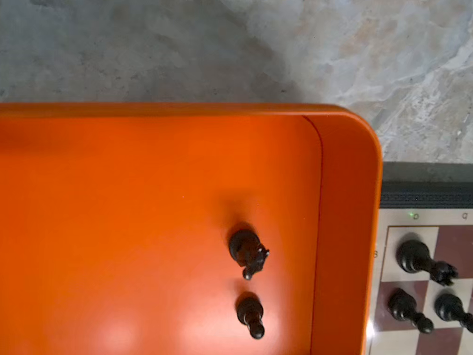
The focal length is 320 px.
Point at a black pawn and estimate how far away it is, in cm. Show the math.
Position in the image: (251, 313)
Endpoints: (248, 291), (250, 335)
Size in the image = sqrt((250 - 248)**2 + (335 - 291)**2) = 44 px
Actual size ~ 2.5 cm
Depth = focal length * actual size / size in the image = 320 * 2.5 / 44 = 18.2 cm
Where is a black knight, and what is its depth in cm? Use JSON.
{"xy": [249, 253], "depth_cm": 15.7}
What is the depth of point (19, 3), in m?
0.14
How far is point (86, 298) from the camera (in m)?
0.17
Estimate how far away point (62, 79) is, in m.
0.15
